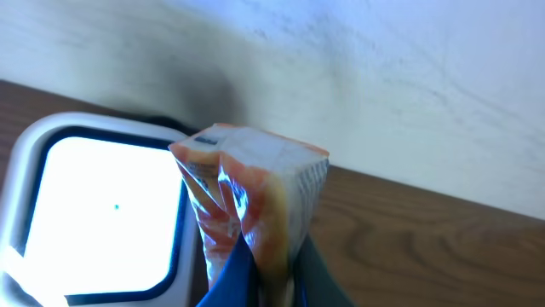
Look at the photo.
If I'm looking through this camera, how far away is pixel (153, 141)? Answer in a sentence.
The distance from the camera to pixel (153, 141) is 6.2 in.
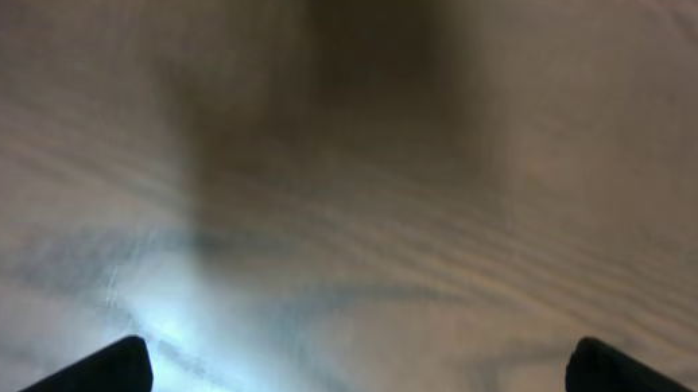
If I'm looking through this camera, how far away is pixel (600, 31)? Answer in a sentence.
The distance from the camera to pixel (600, 31) is 9.4 in.
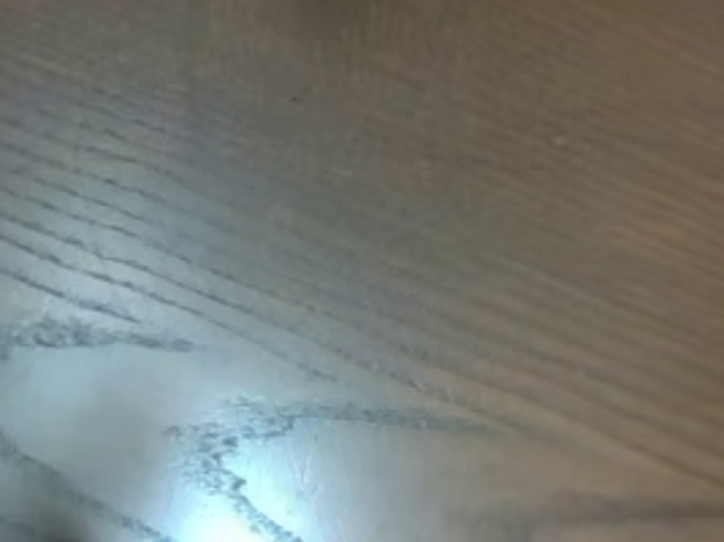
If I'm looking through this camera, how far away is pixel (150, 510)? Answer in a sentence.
The distance from the camera to pixel (150, 510) is 11.7 in.
